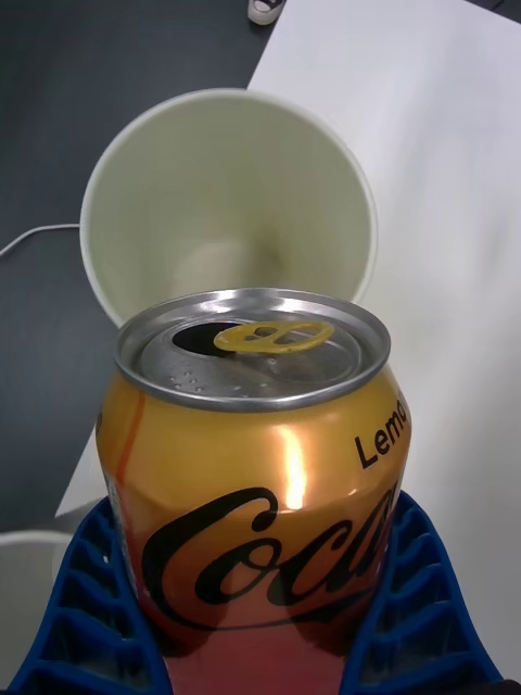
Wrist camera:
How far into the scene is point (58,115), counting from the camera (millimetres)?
Approx. 1371 mm
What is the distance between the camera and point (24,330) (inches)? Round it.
Approx. 50 in
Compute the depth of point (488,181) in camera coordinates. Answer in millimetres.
Approx. 580 mm
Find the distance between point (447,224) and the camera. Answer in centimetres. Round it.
Approx. 57 cm
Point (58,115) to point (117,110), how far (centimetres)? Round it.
Approx. 19 cm
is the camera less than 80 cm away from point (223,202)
Yes
